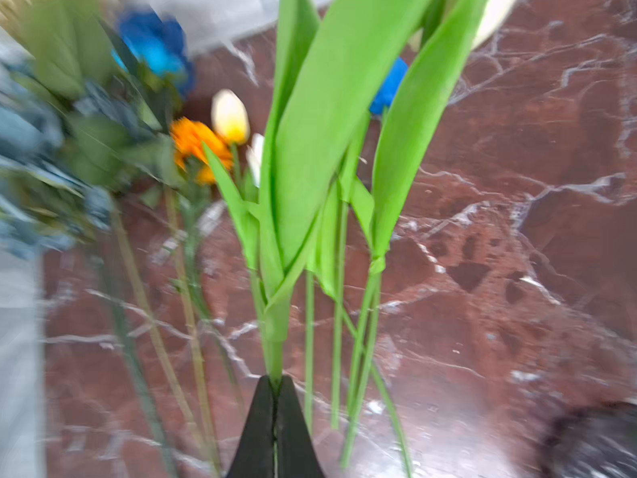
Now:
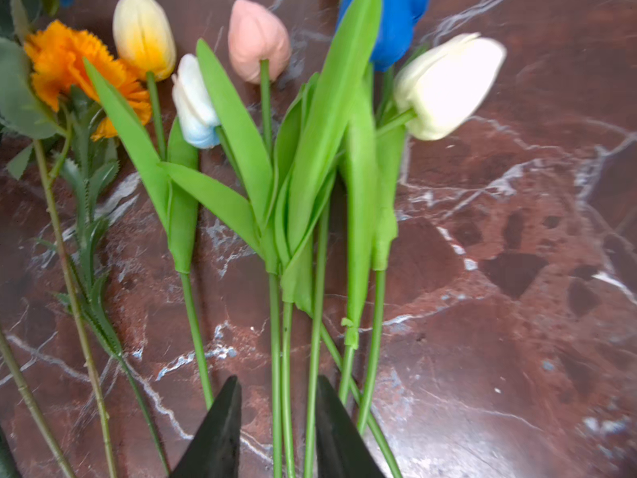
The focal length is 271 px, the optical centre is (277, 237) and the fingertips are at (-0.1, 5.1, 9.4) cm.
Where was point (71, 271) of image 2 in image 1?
[181, 266]
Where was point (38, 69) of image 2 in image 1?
[178, 149]
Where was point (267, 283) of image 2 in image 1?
[305, 277]
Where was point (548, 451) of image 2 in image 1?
[488, 392]
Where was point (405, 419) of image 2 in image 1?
[395, 368]
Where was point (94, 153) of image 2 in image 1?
[198, 192]
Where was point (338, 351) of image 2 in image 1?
[352, 323]
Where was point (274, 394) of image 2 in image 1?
[307, 350]
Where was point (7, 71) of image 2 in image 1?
[167, 155]
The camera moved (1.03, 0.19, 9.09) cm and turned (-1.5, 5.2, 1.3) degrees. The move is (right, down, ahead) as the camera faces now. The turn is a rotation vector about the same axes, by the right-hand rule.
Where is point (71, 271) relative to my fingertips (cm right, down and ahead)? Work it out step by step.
In image 1: (181, 266)
Lens distortion: small
Without the rotation = (181, 266) rotated by (1.5, -5.2, -1.3) degrees = (153, 262)
Parallax in x = 153 - 71 = 82 px
Pixels from centre = 153 - 277 = -124 px
Depth = (focal length × move right - pixels from centre × move ahead) / parallax = (271 × 1.03 - (-124) × 9.09) / 82 = (279.13 - (-1127.16)) / 82 = 1406.29 / 82 = 17.1 cm
Right of the camera ≈ -13.0 cm
Down from the camera ≈ 2.0 cm
From the fingertips = (right, down, depth) - fingertips = (-13.0, 2.0, 17.1) - (-0.1, 5.1, 9.4) = (-12.9, -3.1, 7.7) cm
Between the fingers? no
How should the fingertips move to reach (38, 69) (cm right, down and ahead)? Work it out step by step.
In image 1: (178, 149)
Lens distortion: small
Without the rotation = (178, 149) rotated by (1.5, -5.2, -1.3) degrees = (146, 140)
Parallax in x = 146 - 38 = 108 px
Pixels from centre = 146 - 277 = -131 px
Depth = (focal length × move right - pixels from centre × move ahead) / parallax = (271 × 1.03 - (-131) × 9.09) / 108 = (279.13 - (-1190.79)) / 108 = 1469.92 / 108 = 13.6 cm
Right of the camera ≈ -12.0 cm
Down from the camera ≈ -7.9 cm
From the fingertips = (right, down, depth) - fingertips = (-12.0, -7.9, 13.6) - (-0.1, 5.1, 9.4) = (-11.9, -13.0, 4.2) cm
Between the fingers? no
